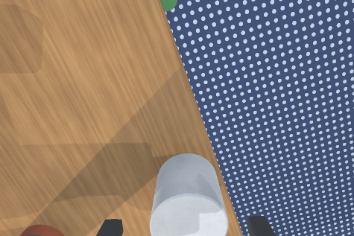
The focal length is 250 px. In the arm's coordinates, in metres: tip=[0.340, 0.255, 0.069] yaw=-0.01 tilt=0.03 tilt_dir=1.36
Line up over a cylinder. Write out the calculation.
Cylinder: pixel (188, 207)
Where the gripper would land: (184, 196)
Error right in the image ≈ 0.002 m
Error up in the image ≈ -0.010 m
Image right, in the arm's axes = (cos(yaw), sin(yaw)) = (cos(-0.01), sin(-0.01)) = (1.000, -0.010)
Image up, in the arm's axes = (-sin(yaw), cos(yaw)) = (0.010, 1.000)
Move = error right * image right + error up * image up = 0.002 * (1.000, -0.010) + (-0.010) * (0.010, 1.000) = (0.002, -0.010) m
New position = tip + move = (0.340, 0.255) + (0.002, -0.010) = (0.342, 0.245) m
Length of the move = sqrt(0.002^2 + (-0.010)^2) = 0.010 m
Lined up before the move (within 0.02 m)? 0.010 < 0.02, so yes
